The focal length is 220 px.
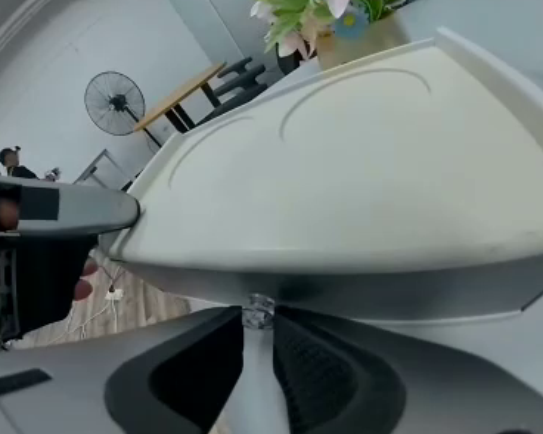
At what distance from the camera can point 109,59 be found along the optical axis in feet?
6.830

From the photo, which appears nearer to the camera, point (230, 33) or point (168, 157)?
point (168, 157)

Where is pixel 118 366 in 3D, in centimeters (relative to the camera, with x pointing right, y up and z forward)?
(-4.4, -4.5, 5.1)

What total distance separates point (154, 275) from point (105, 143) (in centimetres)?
353.1

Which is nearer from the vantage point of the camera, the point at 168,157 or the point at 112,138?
the point at 168,157

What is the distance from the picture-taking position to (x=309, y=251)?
0.068 metres

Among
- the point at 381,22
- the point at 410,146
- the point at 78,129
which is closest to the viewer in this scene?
the point at 410,146

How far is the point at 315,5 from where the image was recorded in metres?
0.148

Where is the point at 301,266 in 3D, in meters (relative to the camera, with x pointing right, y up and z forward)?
(0.009, -0.015, 0.069)

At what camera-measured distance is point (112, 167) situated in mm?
2718

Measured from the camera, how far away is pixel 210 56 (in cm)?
249.1

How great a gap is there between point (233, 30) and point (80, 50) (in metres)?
2.196

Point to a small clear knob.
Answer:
(256, 313)

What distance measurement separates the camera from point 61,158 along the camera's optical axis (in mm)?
2395

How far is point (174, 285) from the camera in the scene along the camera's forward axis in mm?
143

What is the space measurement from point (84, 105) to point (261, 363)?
363.4 centimetres

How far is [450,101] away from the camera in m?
0.071

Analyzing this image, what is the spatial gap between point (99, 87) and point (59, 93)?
0.834 meters
